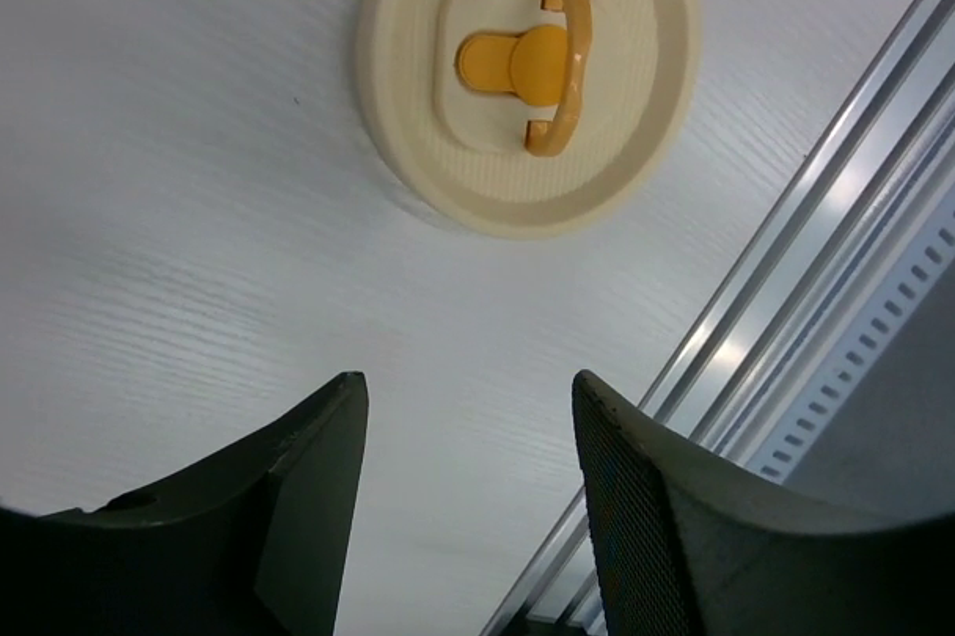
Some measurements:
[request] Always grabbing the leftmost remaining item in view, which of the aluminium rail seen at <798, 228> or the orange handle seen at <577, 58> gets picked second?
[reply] The aluminium rail.
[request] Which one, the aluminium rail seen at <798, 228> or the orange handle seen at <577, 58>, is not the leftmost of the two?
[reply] The aluminium rail.
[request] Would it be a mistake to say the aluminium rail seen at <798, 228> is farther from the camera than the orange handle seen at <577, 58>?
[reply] No.
